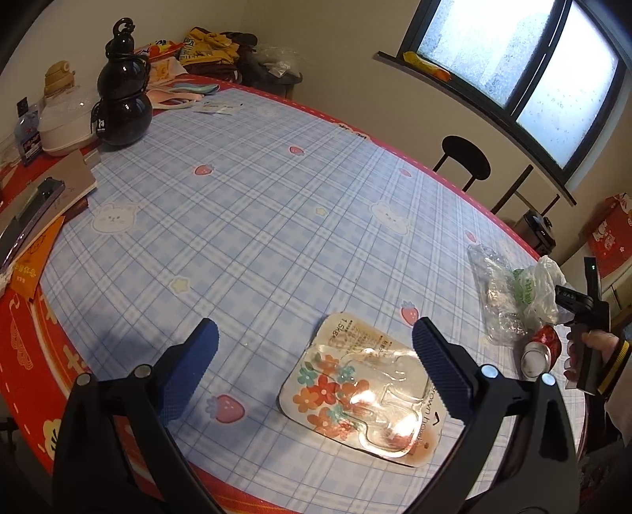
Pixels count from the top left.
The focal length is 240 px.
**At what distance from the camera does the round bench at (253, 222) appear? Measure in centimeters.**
About 27.0 cm

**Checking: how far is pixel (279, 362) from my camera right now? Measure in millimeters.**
About 189 mm

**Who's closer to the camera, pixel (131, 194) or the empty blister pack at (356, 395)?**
The empty blister pack at (356, 395)

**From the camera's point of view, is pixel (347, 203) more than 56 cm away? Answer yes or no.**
No

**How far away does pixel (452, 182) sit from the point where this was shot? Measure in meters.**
About 1.245 m

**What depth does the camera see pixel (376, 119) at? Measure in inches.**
About 43.9 in

